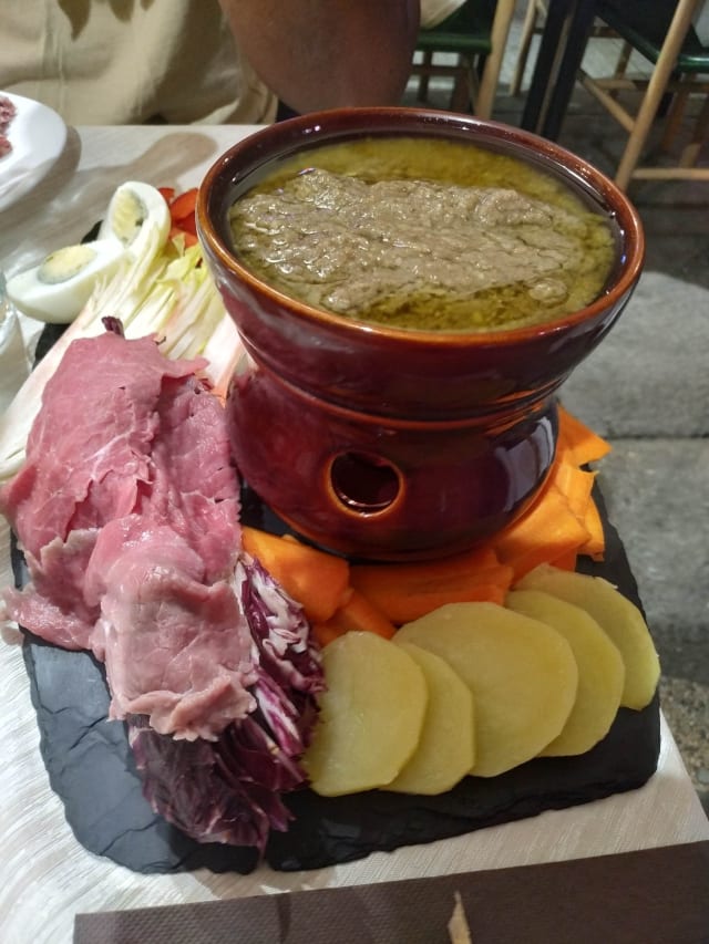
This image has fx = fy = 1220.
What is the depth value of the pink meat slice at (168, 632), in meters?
Somewhere near 0.363 m.
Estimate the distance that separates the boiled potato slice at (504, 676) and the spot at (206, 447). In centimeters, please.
About 13.3 cm.
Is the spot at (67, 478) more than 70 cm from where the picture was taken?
no
